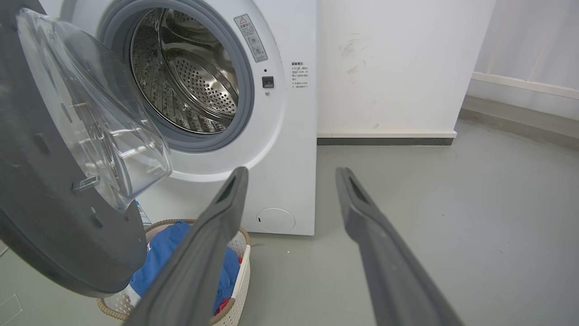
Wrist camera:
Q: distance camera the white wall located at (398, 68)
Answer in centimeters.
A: Estimated at 93.6 centimeters.
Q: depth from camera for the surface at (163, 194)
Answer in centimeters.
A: Estimated at 64.2 centimeters.
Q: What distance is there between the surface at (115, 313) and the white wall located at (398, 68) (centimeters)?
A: Around 117.2 centimeters.
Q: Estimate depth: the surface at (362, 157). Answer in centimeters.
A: Depth: 106.7 centimeters.
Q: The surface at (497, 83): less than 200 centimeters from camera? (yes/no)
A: Yes
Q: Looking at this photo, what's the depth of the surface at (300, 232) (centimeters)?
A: Around 67.8 centimeters.
